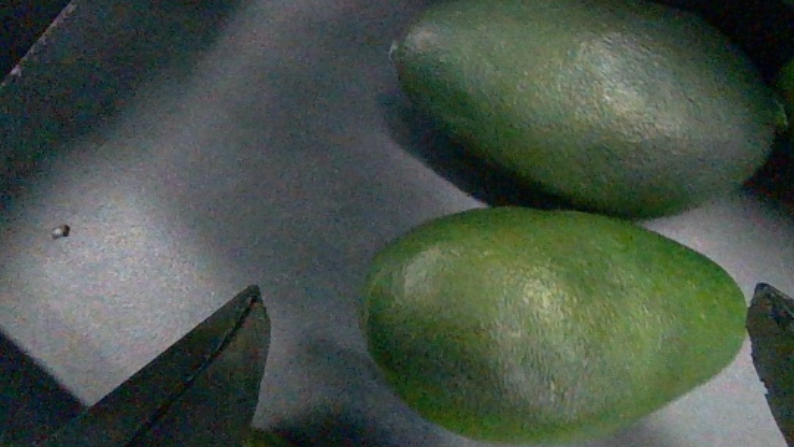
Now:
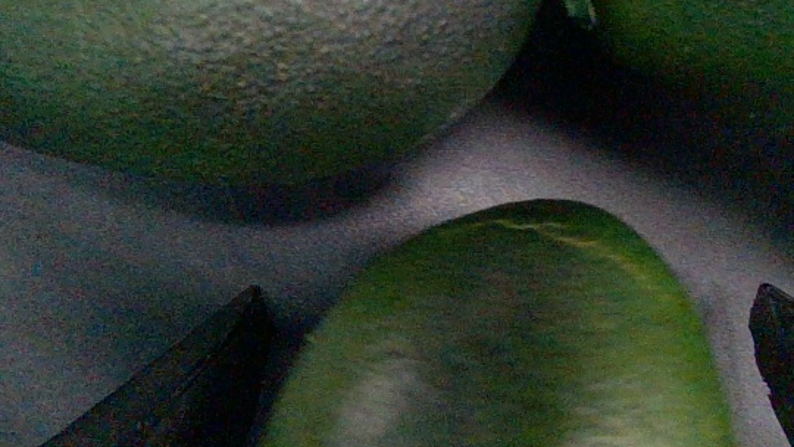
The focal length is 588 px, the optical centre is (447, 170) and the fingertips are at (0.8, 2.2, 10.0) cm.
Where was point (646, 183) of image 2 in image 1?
out of view
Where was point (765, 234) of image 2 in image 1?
out of view
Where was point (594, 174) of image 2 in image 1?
[765, 223]
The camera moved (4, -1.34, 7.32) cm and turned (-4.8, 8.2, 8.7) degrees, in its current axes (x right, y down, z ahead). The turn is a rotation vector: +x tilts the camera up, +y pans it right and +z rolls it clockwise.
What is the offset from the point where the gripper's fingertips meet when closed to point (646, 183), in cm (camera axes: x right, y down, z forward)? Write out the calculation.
Match in image 1: out of view, so can't triangulate
Depth ~ 11.1 cm
Right of the camera = (x - centre x) * depth / focal length = (646 - 447) * 11.1 / 588 = 3.8 cm
Down from the camera = (y - centre y) * depth / focal length = (183 - 170) * 11.1 / 588 = 0.2 cm
From the fingertips = (right, down, depth) - fingertips = (3.8, 0.2, 11.1) - (0.8, 2.2, 10.0) = (3.0, -2.0, 1.1) cm
Is that point where the fingertips would close? no
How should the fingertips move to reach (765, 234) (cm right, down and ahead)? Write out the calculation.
Match in image 1: out of view, so can't triangulate
Depth ~ 11.2 cm
Right of the camera = (x - centre x) * depth / focal length = (765 - 447) * 11.2 / 588 = 6.1 cm
Down from the camera = (y - centre y) * depth / focal length = (234 - 170) * 11.2 / 588 = 1.2 cm
From the fingertips = (right, down, depth) - fingertips = (6.1, 1.2, 11.2) - (0.8, 2.2, 10.0) = (5.3, -1.0, 1.2) cm
Is that point where the fingertips would close? no
